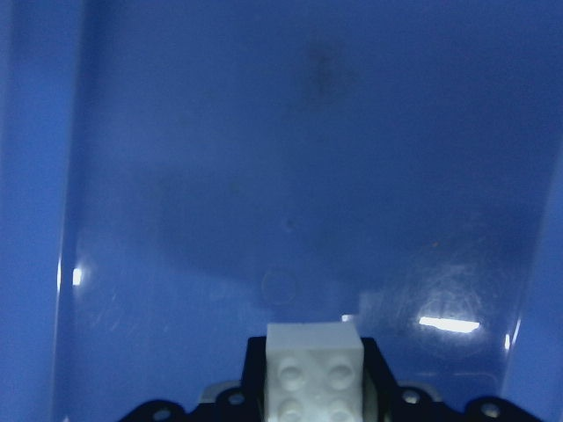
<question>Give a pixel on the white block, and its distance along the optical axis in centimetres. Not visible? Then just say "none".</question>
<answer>column 314, row 370, 13.6 cm</answer>
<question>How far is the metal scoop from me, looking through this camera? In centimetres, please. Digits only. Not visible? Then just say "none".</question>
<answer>none</answer>
